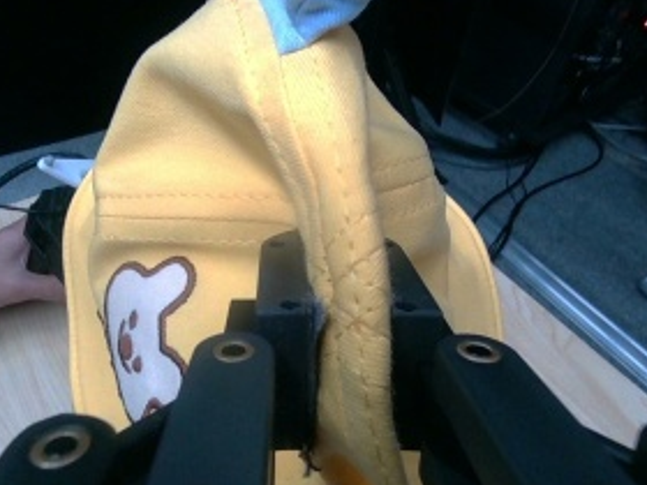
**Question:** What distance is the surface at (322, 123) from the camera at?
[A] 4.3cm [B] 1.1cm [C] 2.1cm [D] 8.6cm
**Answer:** D

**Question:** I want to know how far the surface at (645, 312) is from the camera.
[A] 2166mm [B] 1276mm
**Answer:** B

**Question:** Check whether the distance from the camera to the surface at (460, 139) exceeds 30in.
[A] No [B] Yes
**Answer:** B

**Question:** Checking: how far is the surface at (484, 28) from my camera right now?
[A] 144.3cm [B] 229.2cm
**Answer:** A

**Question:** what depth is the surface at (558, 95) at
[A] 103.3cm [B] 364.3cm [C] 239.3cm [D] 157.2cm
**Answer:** D

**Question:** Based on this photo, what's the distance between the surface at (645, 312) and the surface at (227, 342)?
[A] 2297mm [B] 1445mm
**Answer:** B

